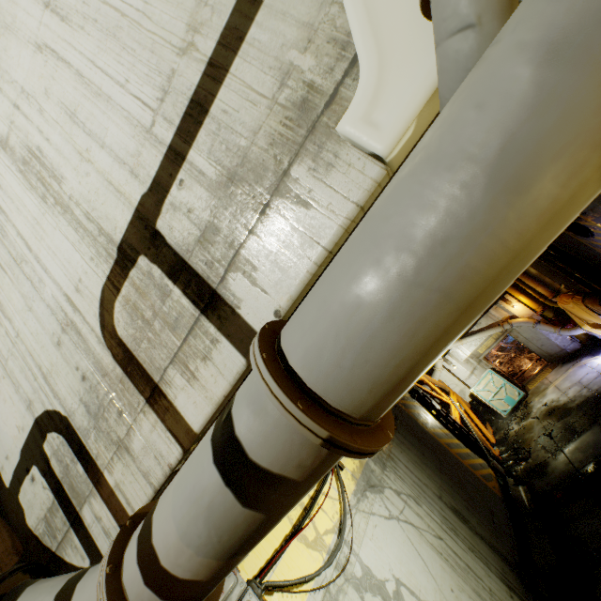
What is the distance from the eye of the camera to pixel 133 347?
2203 millimetres

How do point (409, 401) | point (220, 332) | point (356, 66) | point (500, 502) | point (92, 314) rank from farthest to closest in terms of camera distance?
1. point (409, 401)
2. point (500, 502)
3. point (92, 314)
4. point (220, 332)
5. point (356, 66)

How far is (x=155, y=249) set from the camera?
2.07 metres

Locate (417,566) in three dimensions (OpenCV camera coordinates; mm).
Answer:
(2155, 4907, 5539)

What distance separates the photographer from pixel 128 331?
222 cm

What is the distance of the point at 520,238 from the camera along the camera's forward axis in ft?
2.53

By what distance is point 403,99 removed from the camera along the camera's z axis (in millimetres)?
1273

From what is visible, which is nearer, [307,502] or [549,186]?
[549,186]

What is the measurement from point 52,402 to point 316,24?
347 centimetres

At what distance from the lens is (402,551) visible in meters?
5.62

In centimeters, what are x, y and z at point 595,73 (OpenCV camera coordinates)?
(65, -50, 66)

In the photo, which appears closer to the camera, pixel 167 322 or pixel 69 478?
pixel 167 322

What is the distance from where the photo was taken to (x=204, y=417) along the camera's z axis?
6.37 feet

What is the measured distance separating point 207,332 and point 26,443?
2.58 meters

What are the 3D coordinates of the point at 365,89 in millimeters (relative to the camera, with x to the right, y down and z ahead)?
(290, -938, 1337)

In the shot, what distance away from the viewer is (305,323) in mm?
1021

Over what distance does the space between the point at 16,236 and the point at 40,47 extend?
5.39 feet

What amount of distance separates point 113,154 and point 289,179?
151 centimetres

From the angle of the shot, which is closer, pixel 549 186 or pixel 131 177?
pixel 549 186

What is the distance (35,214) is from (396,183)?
323 centimetres

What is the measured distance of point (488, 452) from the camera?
507 inches

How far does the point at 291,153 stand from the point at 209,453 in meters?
1.49

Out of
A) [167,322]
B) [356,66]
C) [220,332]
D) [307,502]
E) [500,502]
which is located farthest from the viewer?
[500,502]
